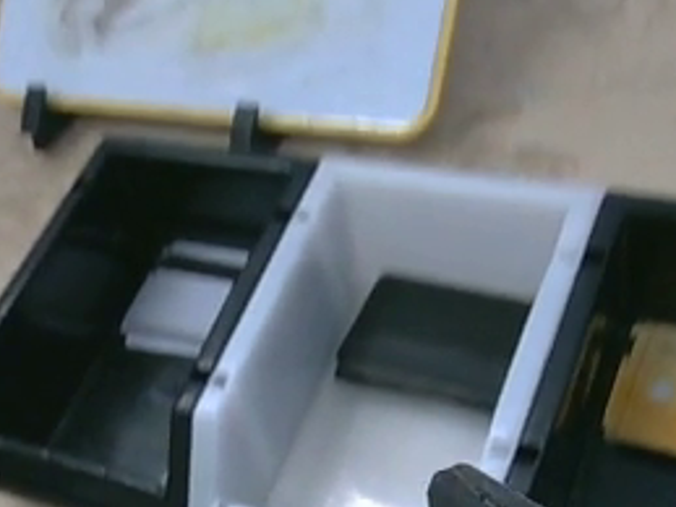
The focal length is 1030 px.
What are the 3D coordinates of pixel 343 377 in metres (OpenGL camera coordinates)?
(0.002, -0.057, -0.479)

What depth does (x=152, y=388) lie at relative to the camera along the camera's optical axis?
0.503 m

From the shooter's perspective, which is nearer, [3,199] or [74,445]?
[74,445]

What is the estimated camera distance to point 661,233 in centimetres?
42.6

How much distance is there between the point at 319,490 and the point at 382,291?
3.99 inches

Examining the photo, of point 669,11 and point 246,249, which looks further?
point 669,11

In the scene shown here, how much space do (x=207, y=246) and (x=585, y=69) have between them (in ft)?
0.743

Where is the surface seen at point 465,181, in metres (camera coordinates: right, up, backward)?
(0.052, 0.029, -0.451)

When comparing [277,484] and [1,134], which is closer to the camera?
[277,484]

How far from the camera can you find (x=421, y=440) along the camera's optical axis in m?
0.457

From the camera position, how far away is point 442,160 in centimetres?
57.2

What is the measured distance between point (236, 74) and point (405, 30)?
0.317 feet

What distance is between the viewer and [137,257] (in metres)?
0.537

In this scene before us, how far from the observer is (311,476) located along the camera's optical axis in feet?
1.491

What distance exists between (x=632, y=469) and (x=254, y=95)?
11.22 inches

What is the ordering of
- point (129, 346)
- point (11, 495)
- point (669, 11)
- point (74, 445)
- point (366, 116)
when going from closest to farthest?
point (11, 495)
point (74, 445)
point (129, 346)
point (366, 116)
point (669, 11)

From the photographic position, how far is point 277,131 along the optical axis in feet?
1.914

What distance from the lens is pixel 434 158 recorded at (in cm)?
57.3

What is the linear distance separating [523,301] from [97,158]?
0.214 meters

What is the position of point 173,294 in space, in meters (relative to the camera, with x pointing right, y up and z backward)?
(-0.085, -0.021, -0.530)

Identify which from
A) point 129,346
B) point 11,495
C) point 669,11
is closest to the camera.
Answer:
point 11,495

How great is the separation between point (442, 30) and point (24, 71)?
0.263m

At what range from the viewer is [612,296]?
1.384 ft
